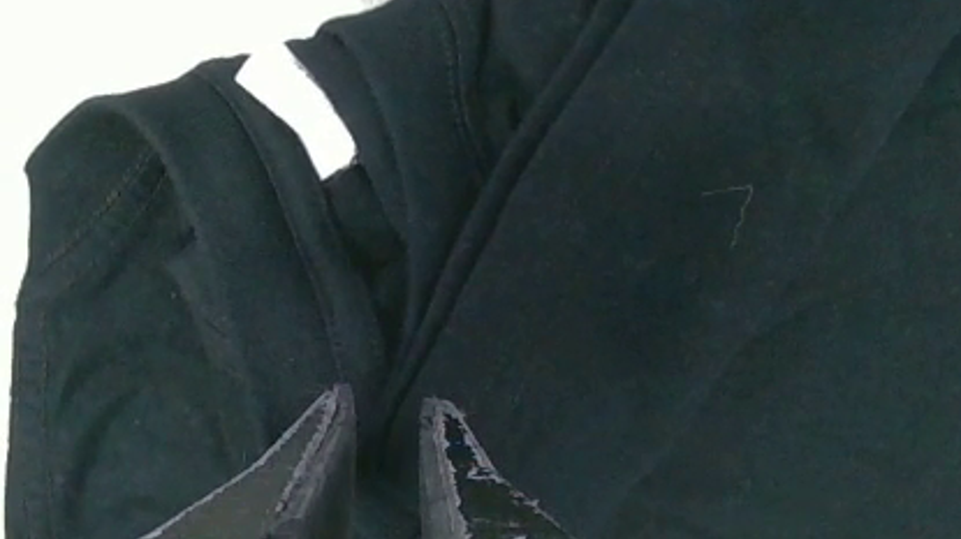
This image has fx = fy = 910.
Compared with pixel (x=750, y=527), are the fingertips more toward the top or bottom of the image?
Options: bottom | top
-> top
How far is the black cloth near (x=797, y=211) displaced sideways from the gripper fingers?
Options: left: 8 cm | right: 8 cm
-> right: 8 cm
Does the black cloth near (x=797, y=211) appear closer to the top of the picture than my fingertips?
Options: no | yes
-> yes
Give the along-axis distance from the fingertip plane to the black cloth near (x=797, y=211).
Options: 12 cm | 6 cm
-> 6 cm
